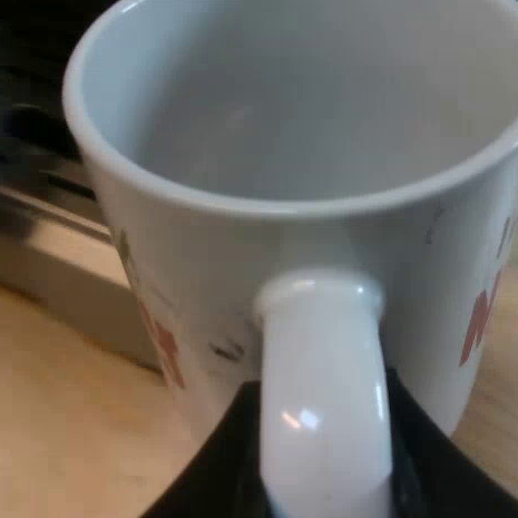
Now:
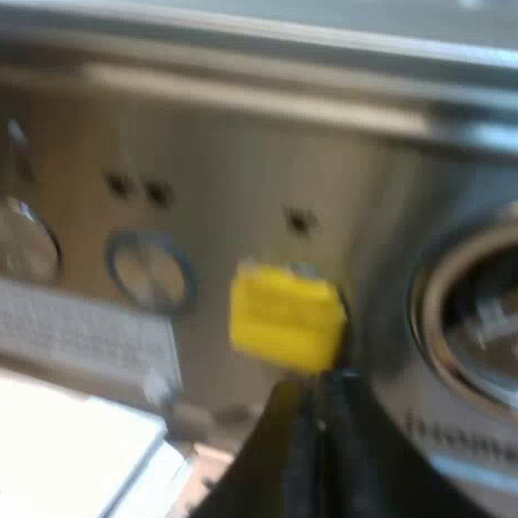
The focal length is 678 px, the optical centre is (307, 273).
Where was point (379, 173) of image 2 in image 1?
out of view
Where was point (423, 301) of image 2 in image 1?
out of view
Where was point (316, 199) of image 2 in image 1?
out of view
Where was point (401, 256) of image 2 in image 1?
out of view
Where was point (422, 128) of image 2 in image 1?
out of view
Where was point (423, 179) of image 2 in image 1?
out of view
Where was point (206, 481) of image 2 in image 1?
out of view
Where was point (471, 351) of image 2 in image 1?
out of view
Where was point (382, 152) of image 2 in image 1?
out of view
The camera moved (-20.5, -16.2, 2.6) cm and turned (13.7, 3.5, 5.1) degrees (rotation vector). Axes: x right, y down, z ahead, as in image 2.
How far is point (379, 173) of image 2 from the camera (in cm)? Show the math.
Same point in image 1: out of view, so can't triangulate
Estimated depth ≈ 10.6 cm
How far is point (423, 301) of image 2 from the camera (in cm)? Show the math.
Same point in image 1: out of view, so can't triangulate
Estimated depth ≈ 11.9 cm
